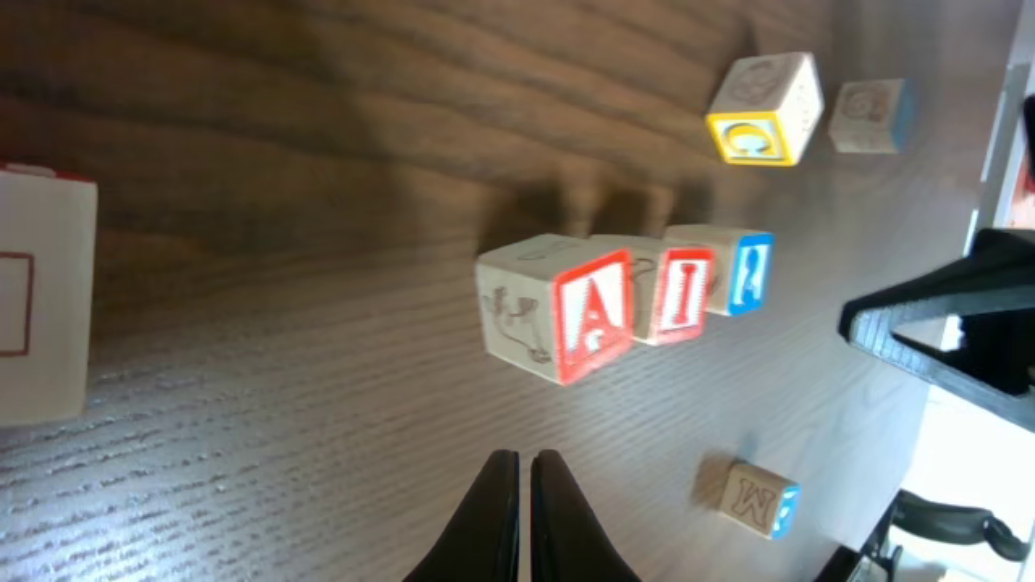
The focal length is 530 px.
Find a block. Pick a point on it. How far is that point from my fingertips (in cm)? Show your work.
Where the fingertips would meet: at (517, 477), depth ≈ 9.5 cm
Block: at (767, 105), depth ≈ 19.0 cm
Ahead = object depth - fingertip depth = 19.0 - 9.5 = 9.5 cm
Right of the fingertips ≈ 9.0 cm
Down from the fingertips ≈ -10.1 cm
Straight-line distance = sqrt(ahead^2 + right^2 + down^2) = sqrt(9.5^2 + 9.0^2 + (-10.1)^2) = 16.5 cm
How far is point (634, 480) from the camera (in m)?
0.231
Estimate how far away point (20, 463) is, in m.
0.088
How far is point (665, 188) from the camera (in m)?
0.200
